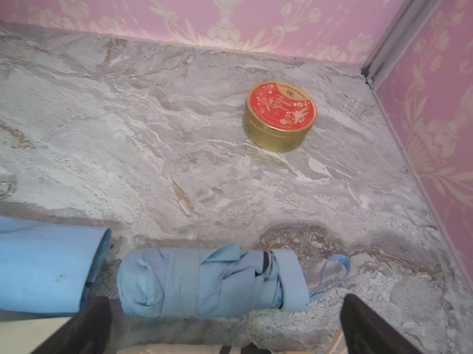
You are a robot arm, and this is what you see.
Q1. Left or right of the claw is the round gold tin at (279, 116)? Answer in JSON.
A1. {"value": "right"}

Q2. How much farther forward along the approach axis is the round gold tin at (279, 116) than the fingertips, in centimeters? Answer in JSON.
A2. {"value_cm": 24.9}

